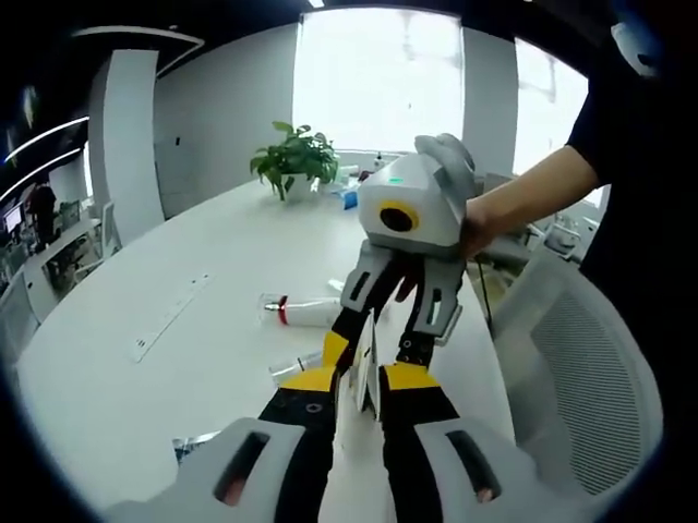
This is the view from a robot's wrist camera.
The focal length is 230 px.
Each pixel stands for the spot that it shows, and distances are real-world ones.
If I drew a straight line from pixel (239, 256) to pixel (278, 281), how long would it be? 16.6 cm
Measure how far pixel (249, 173) and pixel (435, 146) are from each other. 280.4 cm
Depth order question: does pixel (343, 83) come after pixel (239, 256) going away from the camera? Yep
What's the range from the camera to pixel (435, 146)? 13.7 cm
Pixel (343, 83) and pixel (520, 161): distance? 211.0 cm
Which is the more distant of pixel (520, 161) and pixel (261, 270)? Pixel (520, 161)
Give the depth of pixel (278, 281) relative to the camera. 45.7 cm
